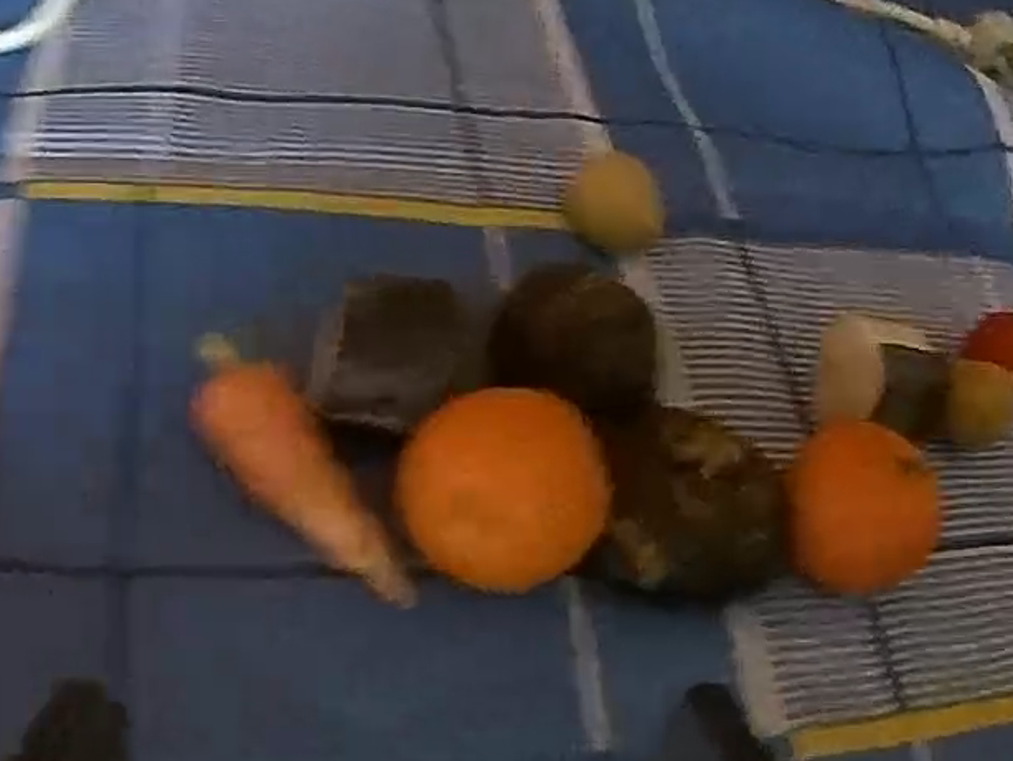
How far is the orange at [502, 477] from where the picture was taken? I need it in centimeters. Roughly 19.3 cm.
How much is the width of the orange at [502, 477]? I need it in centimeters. Just about 4.1 cm.
